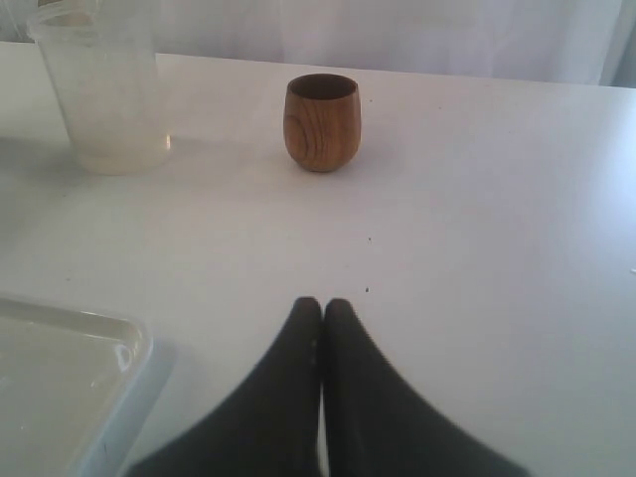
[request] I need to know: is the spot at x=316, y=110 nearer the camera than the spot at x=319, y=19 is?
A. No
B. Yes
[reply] B. Yes
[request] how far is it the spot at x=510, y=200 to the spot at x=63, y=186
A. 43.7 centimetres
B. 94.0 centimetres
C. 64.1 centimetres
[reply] A. 43.7 centimetres
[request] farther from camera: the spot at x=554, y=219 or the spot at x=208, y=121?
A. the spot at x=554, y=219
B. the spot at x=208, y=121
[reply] B. the spot at x=208, y=121
